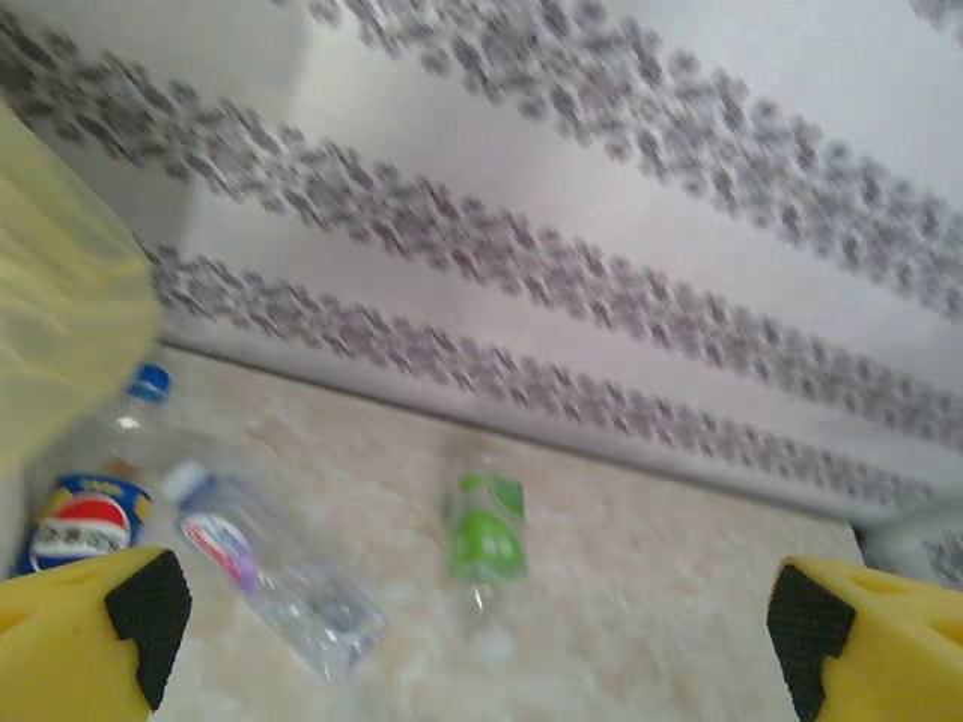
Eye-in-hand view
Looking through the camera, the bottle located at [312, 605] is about 43.3 centimetres away.
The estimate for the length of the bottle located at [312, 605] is 19.1 centimetres.
